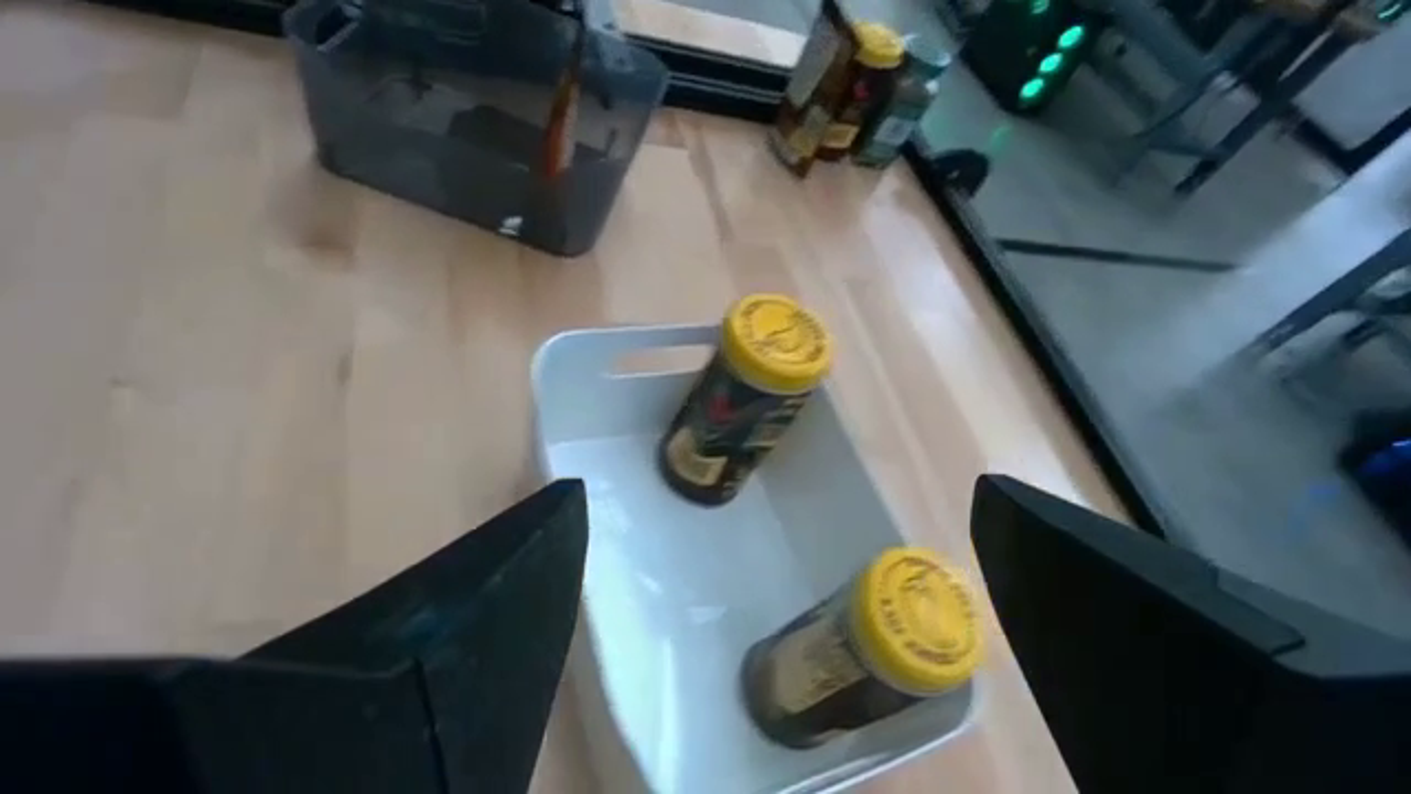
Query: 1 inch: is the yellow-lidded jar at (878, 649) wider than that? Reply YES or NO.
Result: YES
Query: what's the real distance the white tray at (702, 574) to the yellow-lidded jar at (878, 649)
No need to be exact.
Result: Somewhere around 5 inches.
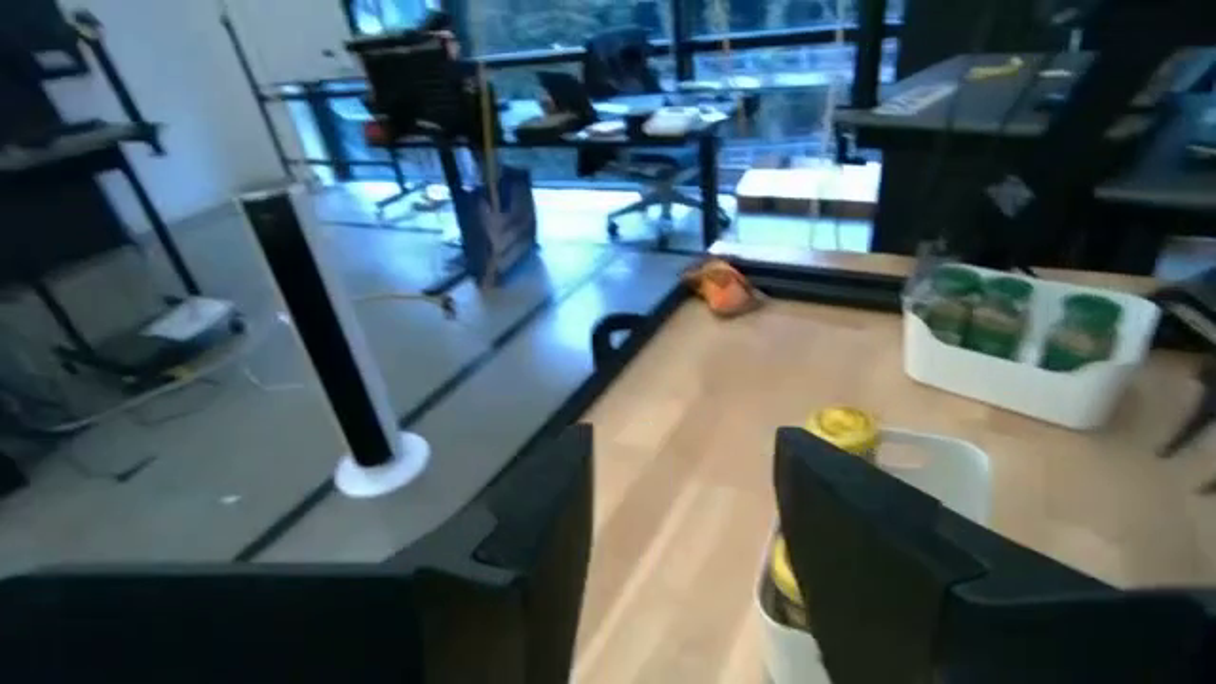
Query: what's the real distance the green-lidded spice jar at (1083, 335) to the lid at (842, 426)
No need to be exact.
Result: Somewhere around 11 inches.
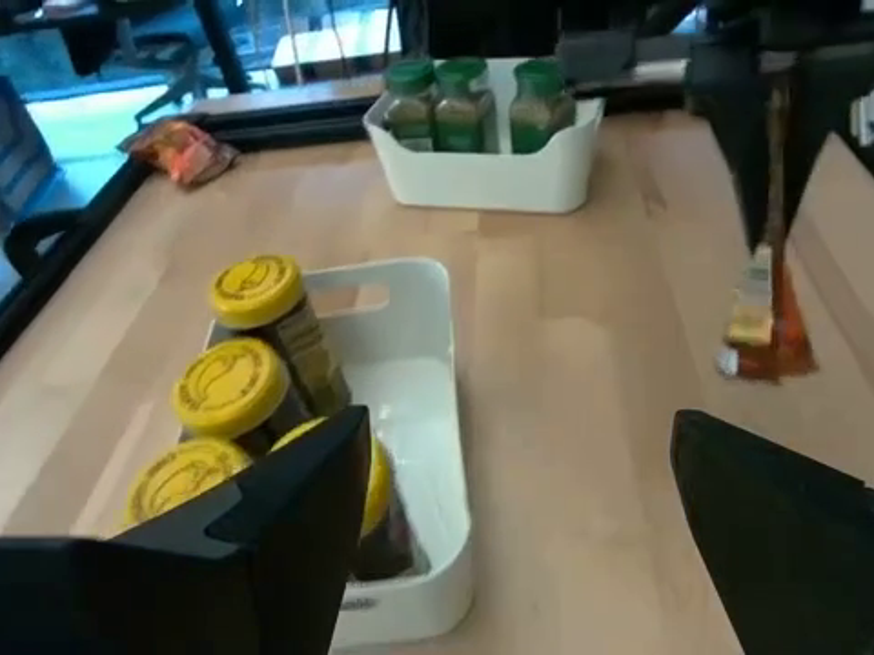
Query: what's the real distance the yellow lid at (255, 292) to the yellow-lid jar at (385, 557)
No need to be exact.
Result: Somewhere around 6 inches.
